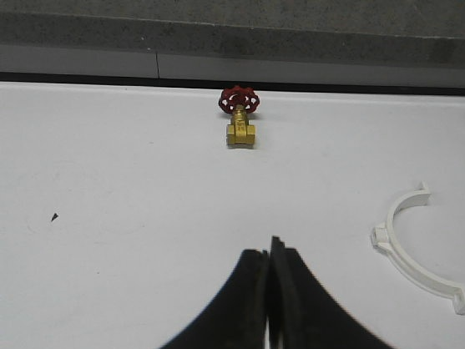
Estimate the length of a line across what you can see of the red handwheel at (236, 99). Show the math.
Real size ≈ 5.0 cm
Edges: (218, 100), (258, 98)
Size in pixels = √((258 - 218)² + (100 - 98)²) = 40 px
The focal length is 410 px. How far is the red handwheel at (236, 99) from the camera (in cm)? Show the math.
Depth = focal length · real size / size in pixels = 410 · 5.0 / 40 = 51.2 cm
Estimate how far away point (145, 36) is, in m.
0.517
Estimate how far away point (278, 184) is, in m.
0.464
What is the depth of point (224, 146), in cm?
50.0
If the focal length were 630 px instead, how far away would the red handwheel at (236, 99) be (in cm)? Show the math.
Depth = focal length · real size / size in pixels = 630 · 5.0 / 40 = 78.8 cm
